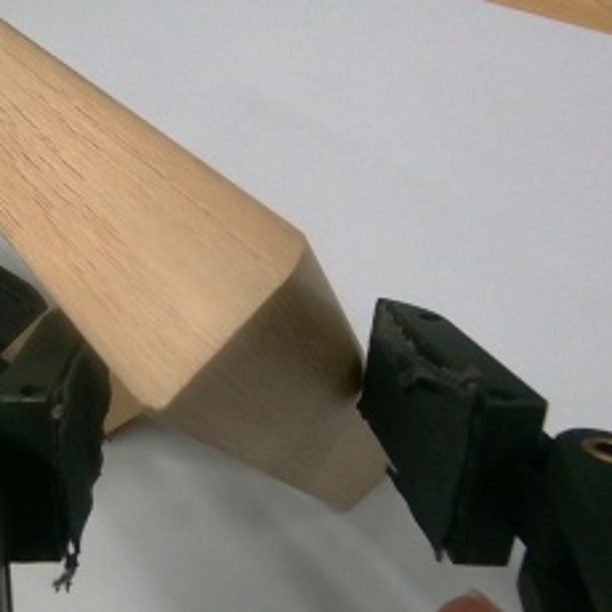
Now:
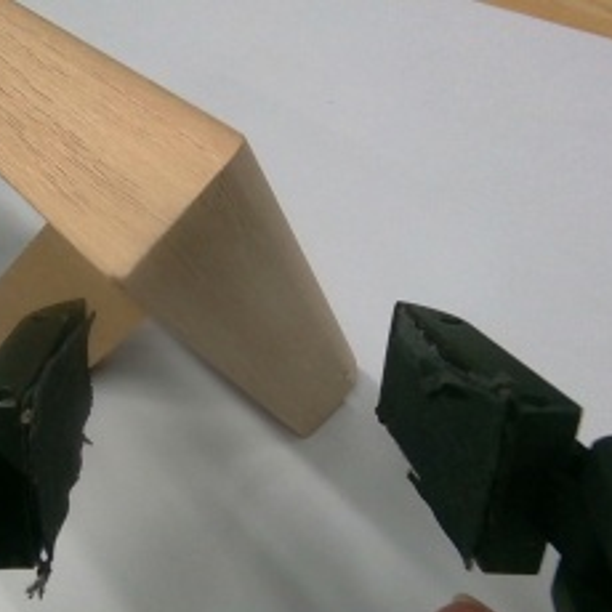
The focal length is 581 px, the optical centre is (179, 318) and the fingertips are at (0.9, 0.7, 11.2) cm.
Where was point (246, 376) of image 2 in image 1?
[286, 471]
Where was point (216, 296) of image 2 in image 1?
[262, 408]
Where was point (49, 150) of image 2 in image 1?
[78, 238]
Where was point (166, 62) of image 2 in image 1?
[195, 78]
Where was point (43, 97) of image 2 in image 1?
[73, 172]
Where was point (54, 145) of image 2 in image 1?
[84, 232]
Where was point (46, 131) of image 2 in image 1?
[76, 214]
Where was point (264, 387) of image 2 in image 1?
[306, 475]
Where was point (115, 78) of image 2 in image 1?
[155, 156]
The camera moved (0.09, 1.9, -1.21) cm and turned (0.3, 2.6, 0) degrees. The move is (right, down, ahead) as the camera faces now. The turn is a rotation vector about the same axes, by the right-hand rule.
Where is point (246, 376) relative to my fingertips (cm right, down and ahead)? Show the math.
Match in image 1: (286, 471)
Lens distortion: small
Without the rotation = (286, 471) rotated by (-0.3, -2.6, 0) degrees = (259, 473)
Shift in y = 473 - 376 = 97 px
Pixels from centre = 473 - 318 = 155 px
Depth = (focal length · move down - pixels from centre · move ahead) / shift = (581 · 1.9 - 155 · (-1.21)) / 97 = (1103.9 - (-187.55)) / 97 = 1291.45 / 97 = 13.3 cm
Right of the camera = (x - centre x) · depth / focal length = (246 - 179) · 13.3 / 581 = 1.5 cm
Down from the camera = (y - centre y) · depth / focal length = (376 - 318) · 13.3 / 581 = 1.3 cm
Offset = (right, down, depth) - fingertips = (1.5, 1.3, 13.3) - (0.9, 0.7, 11.2) = (0.6, 0.6, 2.1) cm
Between the fingers? no
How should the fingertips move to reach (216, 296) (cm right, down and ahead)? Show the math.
Match in image 1: (262, 408)
Lens distortion: small
Without the rotation = (262, 408) rotated by (-0.3, -2.6, 0) degrees = (235, 411)
Shift in y = 411 - 296 = 115 px
Pixels from centre = 411 - 318 = 93 px
Depth = (focal length · move down - pixels from centre · move ahead) / shift = (581 · 1.9 - 93 · (-1.21)) / 115 = (1103.9 - (-112.53)) / 115 = 1216.43 / 115 = 10.6 cm
Right of the camera = (x - centre x) · depth / focal length = (216 - 179) · 10.6 / 581 = 0.7 cm
Down from the camera = (y - centre y) · depth / focal length = (296 - 318) · 10.6 / 581 = -0.4 cm
Offset = (right, down, depth) - fingertips = (0.7, -0.4, 10.6) - (0.9, 0.7, 11.2) = (-0.2, -1.1, -0.6) cm
Between the fingers? maybe
